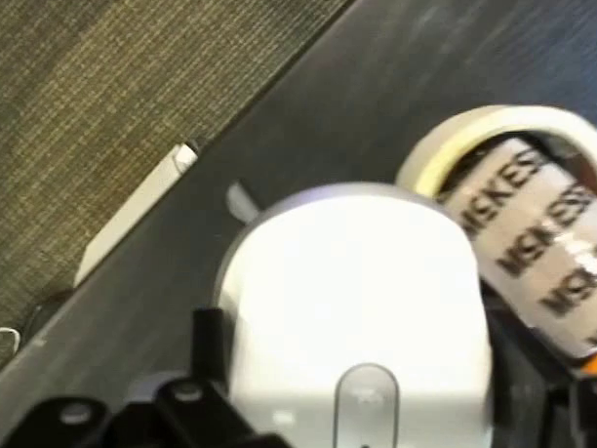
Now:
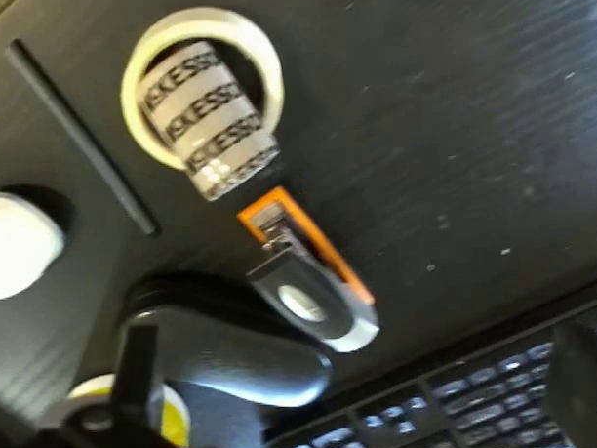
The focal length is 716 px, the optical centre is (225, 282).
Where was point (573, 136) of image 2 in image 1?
out of view
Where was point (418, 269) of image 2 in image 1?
out of view
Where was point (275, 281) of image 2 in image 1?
out of view
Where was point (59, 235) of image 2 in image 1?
out of view
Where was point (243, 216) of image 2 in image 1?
hidden
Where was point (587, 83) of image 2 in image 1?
out of view
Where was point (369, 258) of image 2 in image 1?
out of view
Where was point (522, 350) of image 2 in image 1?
out of view
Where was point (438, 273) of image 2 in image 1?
out of view
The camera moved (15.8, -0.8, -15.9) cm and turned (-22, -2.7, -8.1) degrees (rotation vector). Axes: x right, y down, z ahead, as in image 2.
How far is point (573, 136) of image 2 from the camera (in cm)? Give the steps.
Match in image 1: out of view, so can't triangulate
Estimated depth ≈ 46.2 cm
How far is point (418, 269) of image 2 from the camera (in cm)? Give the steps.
Match in image 1: out of view, so can't triangulate
Estimated depth ≈ 52.8 cm
